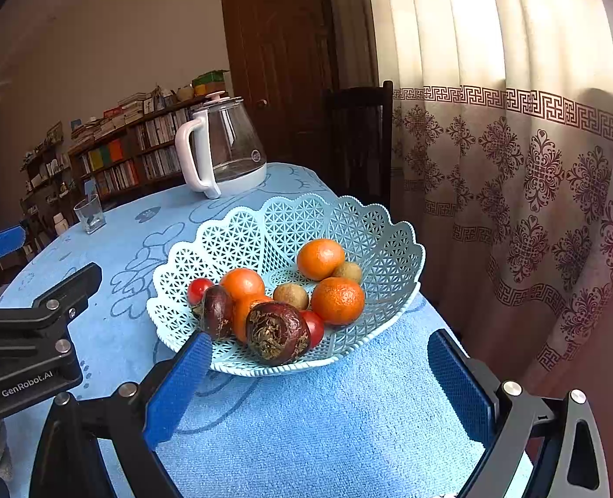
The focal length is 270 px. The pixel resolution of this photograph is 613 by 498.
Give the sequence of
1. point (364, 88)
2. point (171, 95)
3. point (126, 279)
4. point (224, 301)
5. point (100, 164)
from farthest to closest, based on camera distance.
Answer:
1. point (100, 164)
2. point (171, 95)
3. point (364, 88)
4. point (126, 279)
5. point (224, 301)

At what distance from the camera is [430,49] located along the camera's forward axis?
0.587 metres

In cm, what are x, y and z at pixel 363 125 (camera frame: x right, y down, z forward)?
(26.7, -59.2, 116.6)

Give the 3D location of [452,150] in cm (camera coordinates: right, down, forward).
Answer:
(45.0, -31.0, 71.1)

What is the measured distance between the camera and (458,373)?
2.85 inches

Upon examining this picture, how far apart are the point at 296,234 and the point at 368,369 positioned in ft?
0.551

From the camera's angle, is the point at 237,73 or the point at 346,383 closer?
the point at 346,383

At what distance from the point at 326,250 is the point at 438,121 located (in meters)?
0.724

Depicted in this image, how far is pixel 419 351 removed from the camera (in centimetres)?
15.6

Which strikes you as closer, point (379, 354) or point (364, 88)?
point (379, 354)

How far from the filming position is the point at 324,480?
9.5 cm

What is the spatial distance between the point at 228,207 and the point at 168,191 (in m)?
0.281

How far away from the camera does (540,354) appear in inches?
13.34

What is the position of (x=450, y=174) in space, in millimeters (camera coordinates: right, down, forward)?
(459, -242, 755)

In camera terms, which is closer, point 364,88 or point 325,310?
point 325,310

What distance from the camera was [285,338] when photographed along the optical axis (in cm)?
14.7

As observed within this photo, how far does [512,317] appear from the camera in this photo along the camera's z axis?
0.463 metres

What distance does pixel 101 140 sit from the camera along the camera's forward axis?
5.486 feet

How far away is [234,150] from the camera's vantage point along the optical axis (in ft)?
1.553

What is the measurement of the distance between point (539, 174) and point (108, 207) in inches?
111.93

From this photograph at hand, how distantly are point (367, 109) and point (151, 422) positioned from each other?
1.333 meters

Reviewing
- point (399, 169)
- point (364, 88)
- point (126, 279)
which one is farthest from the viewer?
point (399, 169)

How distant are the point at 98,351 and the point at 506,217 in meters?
0.714
